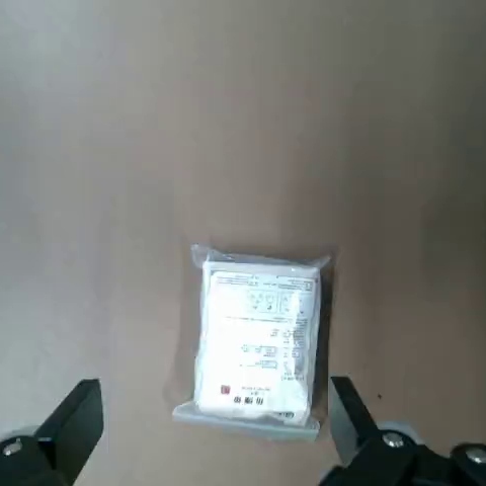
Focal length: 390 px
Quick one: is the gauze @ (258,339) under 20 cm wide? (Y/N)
Y

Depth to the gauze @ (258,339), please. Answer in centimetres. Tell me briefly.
Roughly 25.6 cm from the viewpoint.

